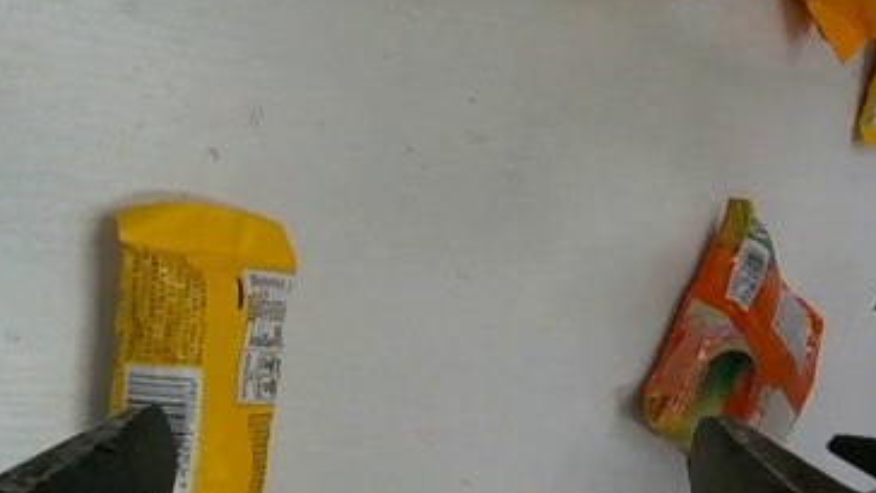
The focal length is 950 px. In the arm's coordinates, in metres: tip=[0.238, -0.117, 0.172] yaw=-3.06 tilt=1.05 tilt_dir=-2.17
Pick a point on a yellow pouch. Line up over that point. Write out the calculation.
Yellow pouch: pixel (208, 270)
Going straight down, the gripper lands at: (17, 333)
Offset right in the image ≈ 0.047 m
Offset up in the image ≈ 0.015 m
Image right, in the arm's axes = (cos(yaw), sin(yaw)) = (cos(-3.06), sin(-3.06)) = (-0.997, -0.082)
Image up, in the arm's axes = (-sin(yaw), cos(yaw)) = (0.082, -0.997)
Move = offset right × image right + offset up × image up = 0.047 × (-0.997, -0.082) + 0.015 × (0.082, -0.997) = (-0.046, -0.019) m
Goal = tip + move = (0.238, -0.117) + (-0.046, -0.019) = (0.192, -0.136) m
Length of the move = √((-0.046)² + (-0.019)²) = 0.050 m
Lined up before moving (within 0.02 m)? 0.050 ≥ 0.02, so no
